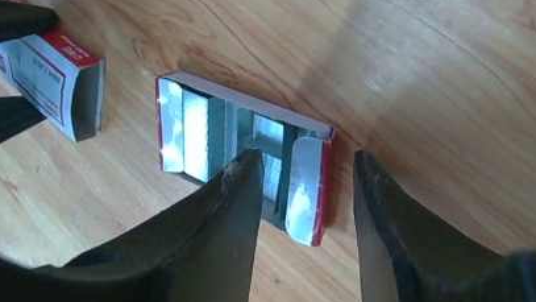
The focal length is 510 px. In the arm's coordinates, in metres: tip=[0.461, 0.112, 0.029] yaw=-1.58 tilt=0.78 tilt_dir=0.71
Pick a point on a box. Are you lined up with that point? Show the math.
Box: pixel (53, 71)
Where the gripper would land if lowered vertically: (308, 162)
Error right in the image ≈ -0.129 m
Error up in the image ≈ 0.009 m
Image right, in the arm's axes = (cos(yaw), sin(yaw)) = (cos(-1.58), sin(-1.58)) = (-0.009, -1.000)
Image up, in the arm's axes = (-sin(yaw), cos(yaw)) = (1.000, -0.009)
Move = error right * image right + error up * image up = -0.129 * (-0.009, -1.000) + 0.009 * (1.000, -0.009) = (0.010, 0.129) m
New position = tip + move = (0.461, 0.112) + (0.010, 0.129) = (0.471, 0.241) m
Length of the move = sqrt(0.010^2 + 0.129^2) = 0.129 m
Lined up (within 0.02 m)? 0.129 >= 0.02, so no
